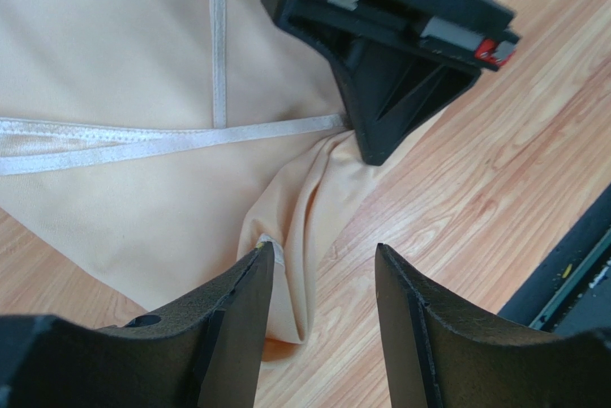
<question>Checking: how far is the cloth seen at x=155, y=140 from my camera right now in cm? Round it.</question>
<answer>about 21 cm</answer>
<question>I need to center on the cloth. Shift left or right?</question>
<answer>left</answer>
